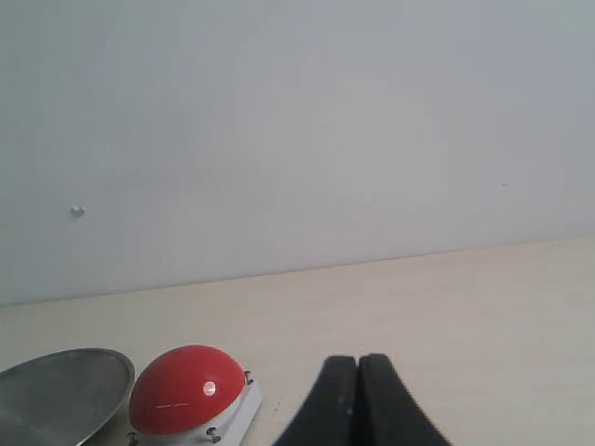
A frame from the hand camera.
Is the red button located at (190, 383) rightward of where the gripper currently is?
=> No.
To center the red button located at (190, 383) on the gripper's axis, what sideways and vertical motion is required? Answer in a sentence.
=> In the end effector's frame, pointing the fingers straight at the red button located at (190, 383) calls for a shift of 12.1 cm left and 17.0 cm down.
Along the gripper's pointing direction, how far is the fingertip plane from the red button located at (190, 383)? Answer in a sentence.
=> Projected onto the approach axis, the distance from the fingertips to the red button located at (190, 383) comes to 25.1 cm.
